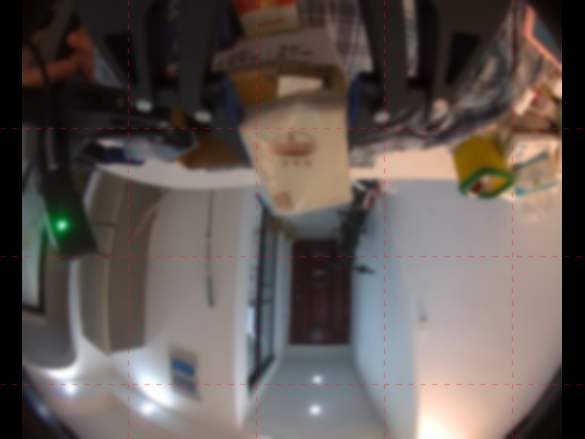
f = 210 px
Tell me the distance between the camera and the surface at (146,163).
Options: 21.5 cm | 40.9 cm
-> 40.9 cm
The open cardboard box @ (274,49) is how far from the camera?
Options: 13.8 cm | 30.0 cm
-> 13.8 cm
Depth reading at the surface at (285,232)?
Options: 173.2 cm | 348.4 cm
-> 348.4 cm
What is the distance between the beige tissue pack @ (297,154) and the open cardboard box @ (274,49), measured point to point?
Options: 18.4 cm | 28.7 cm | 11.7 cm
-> 11.7 cm
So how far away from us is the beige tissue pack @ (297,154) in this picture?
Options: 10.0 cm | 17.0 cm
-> 10.0 cm
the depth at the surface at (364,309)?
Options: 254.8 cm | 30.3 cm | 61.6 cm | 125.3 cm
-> 254.8 cm
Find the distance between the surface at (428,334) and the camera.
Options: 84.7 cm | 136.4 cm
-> 84.7 cm
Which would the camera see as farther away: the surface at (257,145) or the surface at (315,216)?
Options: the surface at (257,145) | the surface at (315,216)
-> the surface at (315,216)
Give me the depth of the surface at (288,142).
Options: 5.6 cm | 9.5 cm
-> 9.5 cm
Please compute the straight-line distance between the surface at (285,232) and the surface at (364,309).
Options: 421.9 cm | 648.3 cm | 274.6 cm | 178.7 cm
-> 178.7 cm
